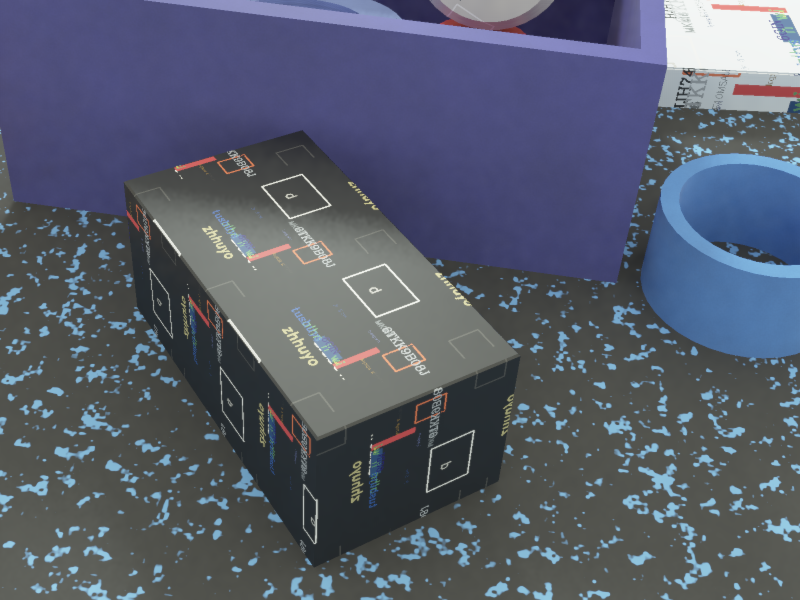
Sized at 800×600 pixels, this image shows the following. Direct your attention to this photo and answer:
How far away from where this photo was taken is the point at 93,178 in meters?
0.591

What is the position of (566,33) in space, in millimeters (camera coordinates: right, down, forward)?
(97, -156, 714)

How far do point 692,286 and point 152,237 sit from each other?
9.34 inches

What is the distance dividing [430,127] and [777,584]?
0.240 meters

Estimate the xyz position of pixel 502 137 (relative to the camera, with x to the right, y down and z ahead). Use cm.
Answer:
(4.6, -7.2, 54.3)

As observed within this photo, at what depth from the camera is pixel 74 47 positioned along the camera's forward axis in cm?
54.3

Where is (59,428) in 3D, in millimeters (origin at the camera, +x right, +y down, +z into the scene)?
(-139, 52, 497)

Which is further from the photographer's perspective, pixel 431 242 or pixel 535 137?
pixel 431 242

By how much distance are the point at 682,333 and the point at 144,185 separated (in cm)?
25.1

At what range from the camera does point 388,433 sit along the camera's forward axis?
426 millimetres

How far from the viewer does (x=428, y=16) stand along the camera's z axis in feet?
2.358

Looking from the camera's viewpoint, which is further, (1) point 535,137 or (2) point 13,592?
(1) point 535,137

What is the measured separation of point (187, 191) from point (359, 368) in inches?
4.86

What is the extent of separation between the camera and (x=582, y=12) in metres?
0.703

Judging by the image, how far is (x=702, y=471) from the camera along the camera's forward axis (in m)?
0.501

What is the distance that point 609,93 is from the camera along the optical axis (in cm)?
52.1

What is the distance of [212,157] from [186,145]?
2.08 inches

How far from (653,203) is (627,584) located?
0.245m

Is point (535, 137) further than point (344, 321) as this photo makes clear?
Yes

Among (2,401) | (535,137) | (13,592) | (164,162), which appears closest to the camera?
(13,592)

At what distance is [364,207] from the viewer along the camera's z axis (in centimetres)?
50.2

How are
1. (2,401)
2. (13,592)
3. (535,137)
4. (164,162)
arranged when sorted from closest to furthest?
1. (13,592)
2. (2,401)
3. (535,137)
4. (164,162)

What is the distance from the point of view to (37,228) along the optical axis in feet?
1.942
